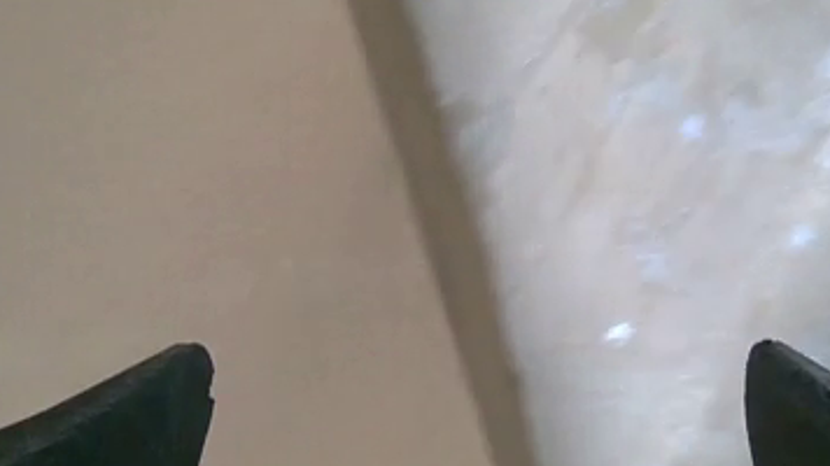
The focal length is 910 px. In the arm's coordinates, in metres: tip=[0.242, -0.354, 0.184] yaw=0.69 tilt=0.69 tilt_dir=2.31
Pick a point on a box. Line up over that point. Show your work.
Box: pixel (108, 119)
Where the gripper would land: (514, 221)
Offset right in the picture ~ -0.108 m
Offset up in the picture ~ 0.036 m
Picture right, in the arm's axes = (cos(yaw), sin(yaw)) = (cos(0.69), sin(0.69)) = (0.771, 0.637)
Picture up, in the arm's axes = (-sin(yaw), cos(yaw)) = (-0.637, 0.771)
Move = offset right * picture right + offset up * picture up = -0.108 * (0.771, 0.637) + 0.036 * (-0.637, 0.771) = (-0.106, -0.041) m
Target = tip + move = (0.242, -0.354) + (-0.106, -0.041) = (0.136, -0.395) m
Distance to move = sqrt((-0.106)**2 + (-0.041)**2) = 0.114 m
Already lined up (within 0.02 m)? 0.114 >= 0.02, so no
